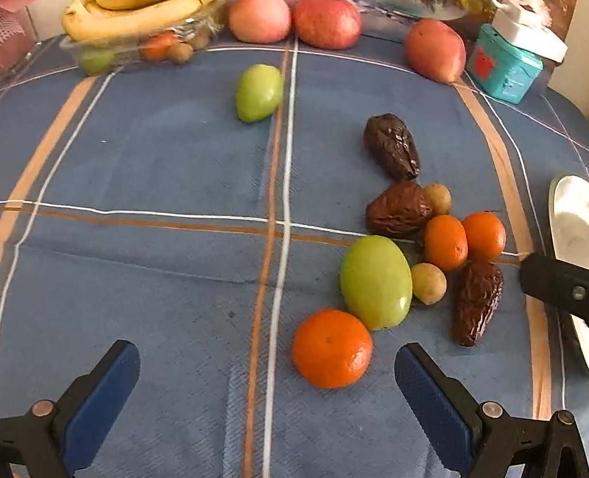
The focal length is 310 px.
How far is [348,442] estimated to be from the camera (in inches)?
5.41

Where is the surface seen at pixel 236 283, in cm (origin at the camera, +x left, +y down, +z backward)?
(3.3, 2.6, -17.3)

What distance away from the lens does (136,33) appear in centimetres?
22.4

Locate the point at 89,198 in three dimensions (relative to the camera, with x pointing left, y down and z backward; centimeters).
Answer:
(15.1, -3.2, -19.0)

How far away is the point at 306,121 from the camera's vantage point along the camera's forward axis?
240mm

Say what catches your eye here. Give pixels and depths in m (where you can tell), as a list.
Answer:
- clear tray [135,49]
- lone green fruit [258,92]: 0.217 m
- large green fruit [377,282]: 0.150 m

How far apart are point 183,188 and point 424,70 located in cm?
29.0

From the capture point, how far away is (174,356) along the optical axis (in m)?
0.150

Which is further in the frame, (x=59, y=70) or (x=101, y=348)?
(x=59, y=70)

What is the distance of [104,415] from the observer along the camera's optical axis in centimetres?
6.6

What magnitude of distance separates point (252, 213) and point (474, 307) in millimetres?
153

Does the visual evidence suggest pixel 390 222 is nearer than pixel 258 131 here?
Yes

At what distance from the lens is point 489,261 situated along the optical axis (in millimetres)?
186

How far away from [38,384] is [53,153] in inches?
7.85

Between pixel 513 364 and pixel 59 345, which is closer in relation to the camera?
pixel 59 345

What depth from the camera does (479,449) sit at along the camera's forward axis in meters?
0.052

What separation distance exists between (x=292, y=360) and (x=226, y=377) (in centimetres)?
3.7

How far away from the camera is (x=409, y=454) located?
5.31 inches
